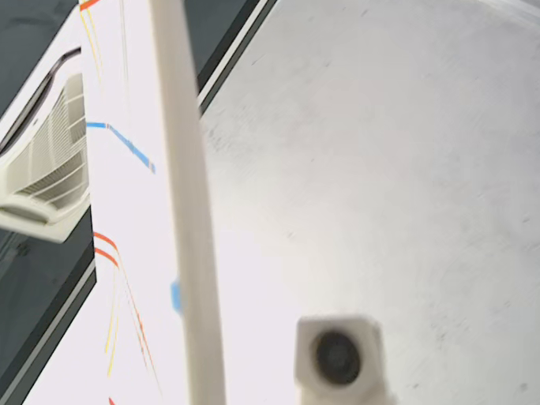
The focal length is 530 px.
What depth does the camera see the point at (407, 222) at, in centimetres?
69.9

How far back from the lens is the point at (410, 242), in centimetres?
69.6

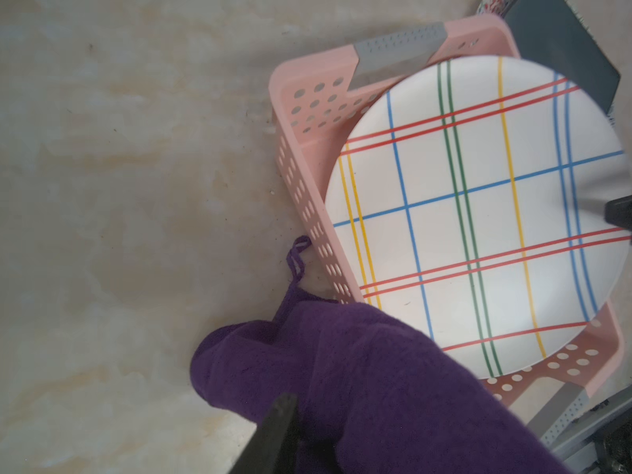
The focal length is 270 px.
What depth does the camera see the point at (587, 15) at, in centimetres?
38.0

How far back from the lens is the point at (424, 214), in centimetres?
21.9

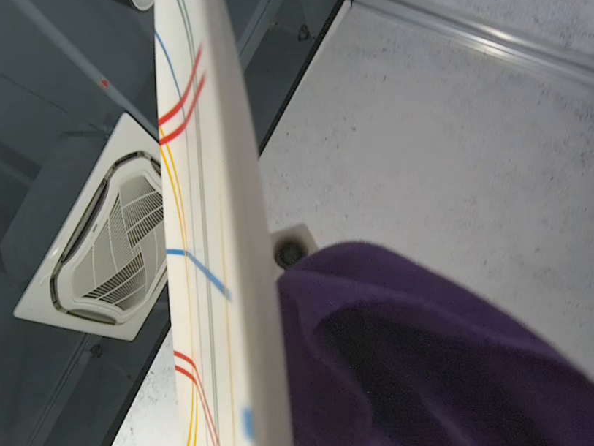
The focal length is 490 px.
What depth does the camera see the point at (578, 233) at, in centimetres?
67.0

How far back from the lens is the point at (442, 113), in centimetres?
74.7

